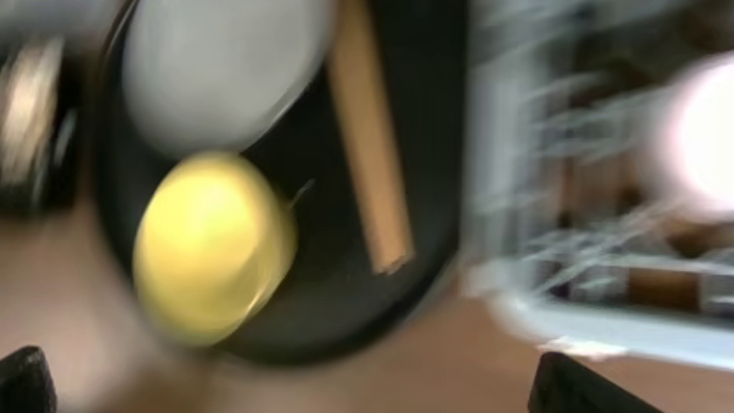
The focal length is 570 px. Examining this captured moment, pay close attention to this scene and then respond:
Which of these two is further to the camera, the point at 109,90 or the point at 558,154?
the point at 109,90

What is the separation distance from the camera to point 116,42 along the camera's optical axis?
19.27 inches

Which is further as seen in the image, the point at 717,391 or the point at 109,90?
the point at 109,90

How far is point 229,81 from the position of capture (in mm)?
450

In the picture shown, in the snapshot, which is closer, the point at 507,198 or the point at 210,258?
the point at 507,198

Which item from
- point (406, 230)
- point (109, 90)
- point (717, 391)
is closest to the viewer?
point (717, 391)

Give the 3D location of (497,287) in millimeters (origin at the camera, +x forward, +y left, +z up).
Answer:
(355, -76, -48)

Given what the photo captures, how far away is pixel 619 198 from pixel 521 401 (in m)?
0.133

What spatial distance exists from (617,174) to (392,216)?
13.6cm

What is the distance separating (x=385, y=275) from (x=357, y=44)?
16.5 cm

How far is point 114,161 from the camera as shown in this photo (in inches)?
19.63

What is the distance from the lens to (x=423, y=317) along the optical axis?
15.26 inches

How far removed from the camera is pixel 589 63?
339 millimetres

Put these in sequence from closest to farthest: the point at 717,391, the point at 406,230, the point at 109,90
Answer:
1. the point at 717,391
2. the point at 406,230
3. the point at 109,90

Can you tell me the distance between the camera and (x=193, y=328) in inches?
17.01

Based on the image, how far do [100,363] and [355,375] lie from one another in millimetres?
252

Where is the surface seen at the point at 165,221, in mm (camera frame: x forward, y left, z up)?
(435, 160, -12)

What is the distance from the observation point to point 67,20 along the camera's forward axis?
51.1 centimetres

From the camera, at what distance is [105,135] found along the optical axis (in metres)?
0.505

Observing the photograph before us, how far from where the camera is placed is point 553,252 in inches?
13.46

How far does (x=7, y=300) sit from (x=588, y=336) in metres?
0.540

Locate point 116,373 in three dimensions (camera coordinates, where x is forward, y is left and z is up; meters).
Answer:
(0.490, 0.224, -0.150)

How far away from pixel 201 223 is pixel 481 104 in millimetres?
225
